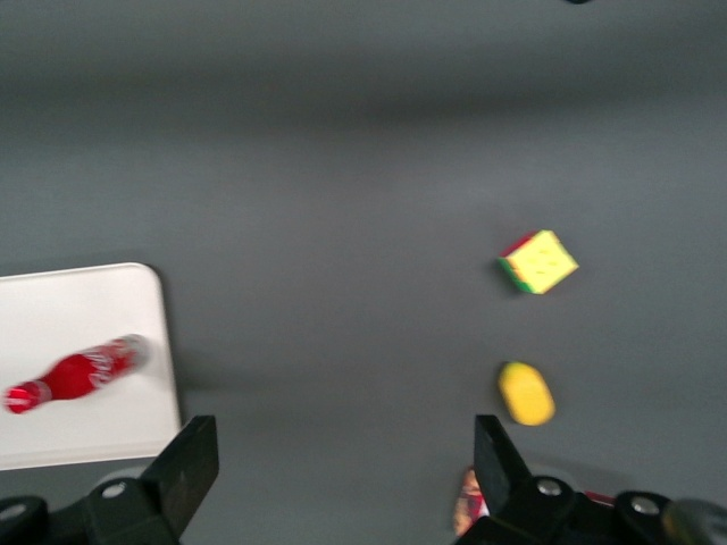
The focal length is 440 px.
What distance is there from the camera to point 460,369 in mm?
584

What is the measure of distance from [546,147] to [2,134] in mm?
725

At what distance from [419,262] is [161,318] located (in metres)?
0.357

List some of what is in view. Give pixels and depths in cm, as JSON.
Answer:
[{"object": "tray", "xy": [103, 312], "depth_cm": 59.5}]

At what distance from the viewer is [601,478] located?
0.587m

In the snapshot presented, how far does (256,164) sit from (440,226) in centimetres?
25.6

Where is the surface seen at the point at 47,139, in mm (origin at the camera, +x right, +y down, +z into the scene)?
(-434, -181, 584)

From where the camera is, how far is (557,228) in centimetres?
56.8

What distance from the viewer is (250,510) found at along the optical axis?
0.606 meters

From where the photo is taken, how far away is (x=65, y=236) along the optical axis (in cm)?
59.2

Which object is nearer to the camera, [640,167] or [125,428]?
[640,167]

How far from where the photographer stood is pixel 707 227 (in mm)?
562

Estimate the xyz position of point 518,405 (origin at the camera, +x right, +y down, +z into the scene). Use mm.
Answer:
(186, 165, 541)

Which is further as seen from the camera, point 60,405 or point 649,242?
point 60,405

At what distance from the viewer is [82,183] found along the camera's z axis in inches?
23.08

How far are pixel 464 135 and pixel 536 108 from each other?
0.325 ft

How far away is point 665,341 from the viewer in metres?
0.572
